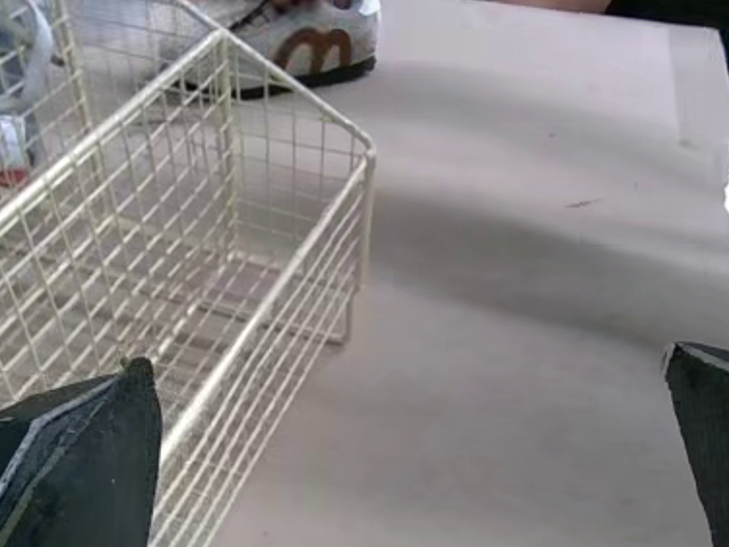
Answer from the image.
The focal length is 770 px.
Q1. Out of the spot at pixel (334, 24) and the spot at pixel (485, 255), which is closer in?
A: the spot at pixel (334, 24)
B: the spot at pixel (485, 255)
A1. B

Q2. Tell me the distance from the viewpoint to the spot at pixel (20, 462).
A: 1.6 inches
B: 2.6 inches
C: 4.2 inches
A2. B

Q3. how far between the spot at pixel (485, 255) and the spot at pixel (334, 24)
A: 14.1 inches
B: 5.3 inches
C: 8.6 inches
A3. C

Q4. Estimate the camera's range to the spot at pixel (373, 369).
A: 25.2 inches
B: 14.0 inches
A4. B

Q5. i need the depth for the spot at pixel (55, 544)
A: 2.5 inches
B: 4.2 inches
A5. A

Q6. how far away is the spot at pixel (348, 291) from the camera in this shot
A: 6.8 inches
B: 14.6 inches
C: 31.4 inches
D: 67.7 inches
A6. B

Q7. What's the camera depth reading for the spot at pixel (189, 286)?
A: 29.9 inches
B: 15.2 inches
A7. B

